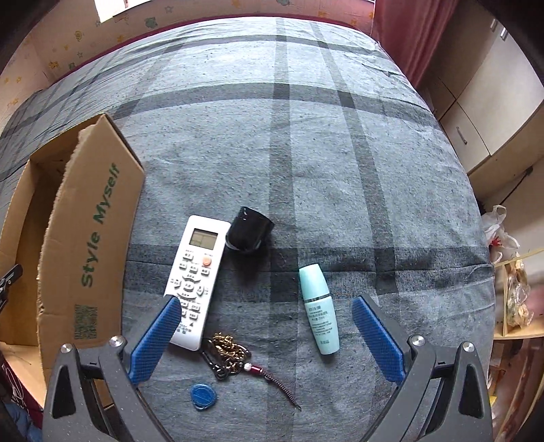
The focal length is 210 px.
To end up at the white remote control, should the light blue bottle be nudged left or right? left
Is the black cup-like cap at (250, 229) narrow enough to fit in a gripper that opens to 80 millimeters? yes
